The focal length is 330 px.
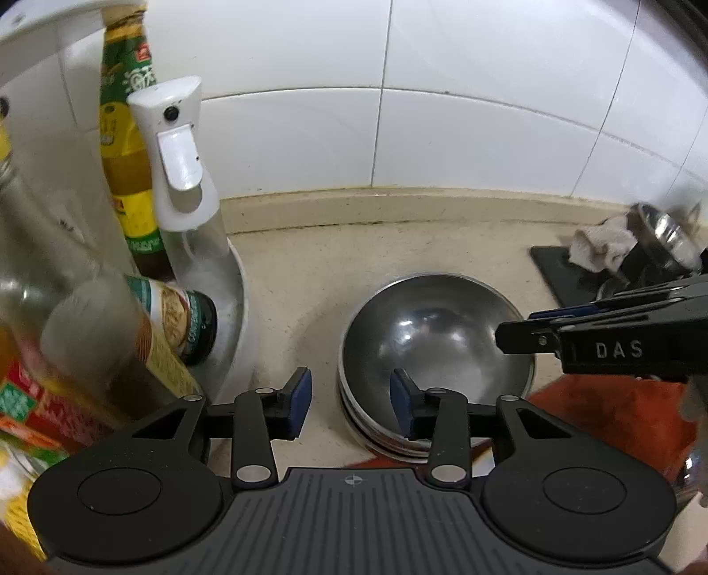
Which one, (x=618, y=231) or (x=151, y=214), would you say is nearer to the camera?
(x=151, y=214)

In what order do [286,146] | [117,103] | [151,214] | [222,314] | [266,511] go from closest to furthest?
1. [266,511]
2. [117,103]
3. [151,214]
4. [222,314]
5. [286,146]

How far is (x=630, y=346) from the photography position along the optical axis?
0.263ft

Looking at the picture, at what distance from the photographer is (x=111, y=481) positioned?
0.046 metres

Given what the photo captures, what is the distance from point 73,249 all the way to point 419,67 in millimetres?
323

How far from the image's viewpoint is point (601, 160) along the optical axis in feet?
1.205

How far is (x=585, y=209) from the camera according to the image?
430mm

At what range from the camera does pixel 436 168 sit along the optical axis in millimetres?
368

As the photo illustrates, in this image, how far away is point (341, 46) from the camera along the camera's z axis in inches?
9.45

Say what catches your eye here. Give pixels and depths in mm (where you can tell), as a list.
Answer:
- tiled wall (487, 133): 333 mm
- spray bottle (186, 177): 164 mm
- nested steel bowls (436, 350)

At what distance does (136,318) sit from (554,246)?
1.554ft

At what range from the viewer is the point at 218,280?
0.917 feet

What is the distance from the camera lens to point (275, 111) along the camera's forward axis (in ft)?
0.930

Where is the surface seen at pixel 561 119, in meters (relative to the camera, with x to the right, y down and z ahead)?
(0.269, -0.231, 0.316)

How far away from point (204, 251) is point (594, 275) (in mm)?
476

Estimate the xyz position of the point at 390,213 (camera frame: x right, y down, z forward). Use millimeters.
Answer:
(45, -103, 394)

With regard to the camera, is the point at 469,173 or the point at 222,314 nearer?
the point at 222,314

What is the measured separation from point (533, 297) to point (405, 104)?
260 mm
